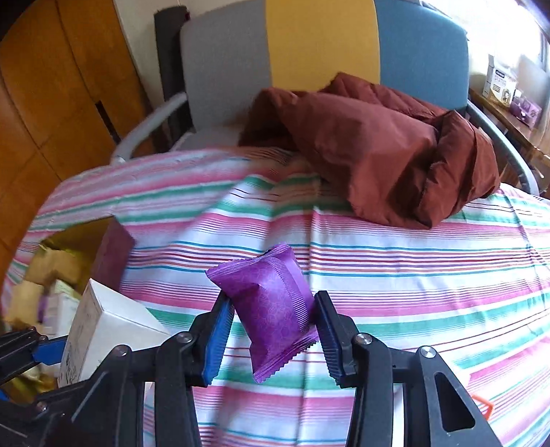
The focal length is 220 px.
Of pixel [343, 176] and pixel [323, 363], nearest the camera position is pixel [323, 363].
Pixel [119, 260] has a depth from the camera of 216mm.
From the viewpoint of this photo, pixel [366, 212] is 223mm away.
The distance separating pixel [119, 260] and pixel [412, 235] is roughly 339mm.
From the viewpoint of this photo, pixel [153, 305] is 194mm away.
